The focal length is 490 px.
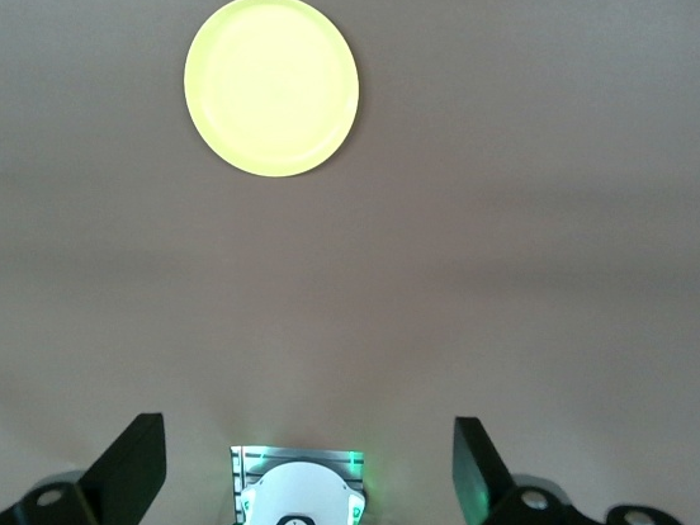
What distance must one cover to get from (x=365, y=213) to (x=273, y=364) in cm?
24.7

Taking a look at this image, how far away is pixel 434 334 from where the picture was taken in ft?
2.113

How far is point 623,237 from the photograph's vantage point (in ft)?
1.927

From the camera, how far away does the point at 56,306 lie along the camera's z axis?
640mm

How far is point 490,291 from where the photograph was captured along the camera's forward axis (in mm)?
618

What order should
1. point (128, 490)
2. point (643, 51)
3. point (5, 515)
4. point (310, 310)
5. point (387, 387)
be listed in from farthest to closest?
point (387, 387) → point (310, 310) → point (643, 51) → point (128, 490) → point (5, 515)

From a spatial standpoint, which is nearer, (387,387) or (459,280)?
(459,280)

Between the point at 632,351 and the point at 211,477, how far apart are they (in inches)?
24.77

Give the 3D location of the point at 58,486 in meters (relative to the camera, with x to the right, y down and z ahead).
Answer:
(-0.066, 0.051, 0.111)

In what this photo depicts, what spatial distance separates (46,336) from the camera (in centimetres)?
65.9

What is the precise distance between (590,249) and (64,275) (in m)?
0.659

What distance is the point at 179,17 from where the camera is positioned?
50.4cm

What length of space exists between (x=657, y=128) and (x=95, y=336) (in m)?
0.736

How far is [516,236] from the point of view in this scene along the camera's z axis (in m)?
0.589

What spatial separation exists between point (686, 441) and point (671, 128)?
17.94 inches

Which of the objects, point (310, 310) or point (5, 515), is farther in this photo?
point (310, 310)

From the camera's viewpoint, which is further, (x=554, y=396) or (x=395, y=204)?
(x=554, y=396)

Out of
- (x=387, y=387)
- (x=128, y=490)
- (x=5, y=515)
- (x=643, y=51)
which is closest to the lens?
(x=5, y=515)

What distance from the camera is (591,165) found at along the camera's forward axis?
1.818ft

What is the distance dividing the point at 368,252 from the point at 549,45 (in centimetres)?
30.1

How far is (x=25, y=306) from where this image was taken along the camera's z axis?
641 mm

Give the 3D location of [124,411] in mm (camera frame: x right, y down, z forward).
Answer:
(-324, 214, 705)

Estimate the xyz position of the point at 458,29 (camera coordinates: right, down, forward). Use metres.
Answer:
(0.113, -0.242, 0.503)
